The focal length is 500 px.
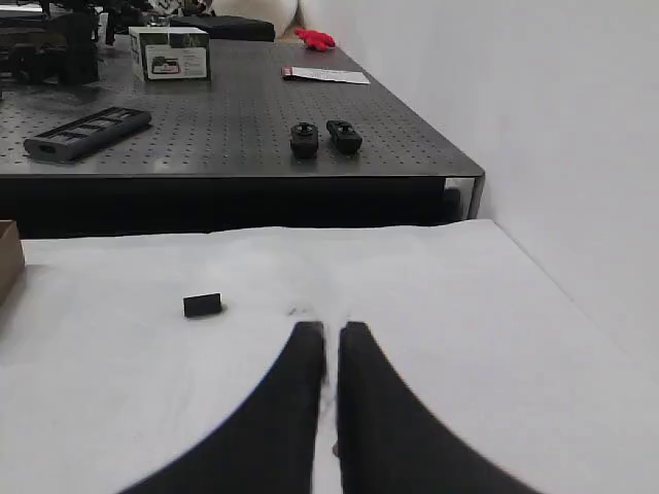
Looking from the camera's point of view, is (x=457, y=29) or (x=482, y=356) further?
(x=457, y=29)

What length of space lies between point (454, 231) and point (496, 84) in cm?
15.2

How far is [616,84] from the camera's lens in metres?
0.345

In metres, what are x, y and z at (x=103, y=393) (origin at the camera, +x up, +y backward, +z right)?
(-0.091, -0.274, -0.126)

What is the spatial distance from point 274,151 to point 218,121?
0.108 meters

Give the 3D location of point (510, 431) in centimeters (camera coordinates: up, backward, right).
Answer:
(-11.0, -27.0, 9.2)

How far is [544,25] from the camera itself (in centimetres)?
41.6

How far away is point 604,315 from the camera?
352 mm

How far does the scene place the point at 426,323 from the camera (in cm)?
34.2

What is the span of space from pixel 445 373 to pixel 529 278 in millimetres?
135

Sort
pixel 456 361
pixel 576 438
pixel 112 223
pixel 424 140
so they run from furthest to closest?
pixel 424 140 > pixel 112 223 > pixel 456 361 > pixel 576 438

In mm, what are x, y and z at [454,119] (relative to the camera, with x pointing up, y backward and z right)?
(121, -580, 135)

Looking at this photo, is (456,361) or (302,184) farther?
(302,184)

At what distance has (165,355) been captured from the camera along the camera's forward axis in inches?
11.82

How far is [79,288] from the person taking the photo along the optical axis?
0.347m

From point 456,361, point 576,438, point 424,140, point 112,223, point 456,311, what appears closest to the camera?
point 576,438

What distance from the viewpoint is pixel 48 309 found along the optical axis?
1.077 ft

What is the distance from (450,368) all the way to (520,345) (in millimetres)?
55

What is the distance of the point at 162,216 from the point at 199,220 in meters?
0.030

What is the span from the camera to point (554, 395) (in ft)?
0.965

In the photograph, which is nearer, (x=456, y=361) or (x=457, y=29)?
(x=456, y=361)

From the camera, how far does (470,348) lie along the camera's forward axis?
0.324 metres

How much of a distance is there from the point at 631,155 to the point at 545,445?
0.195m
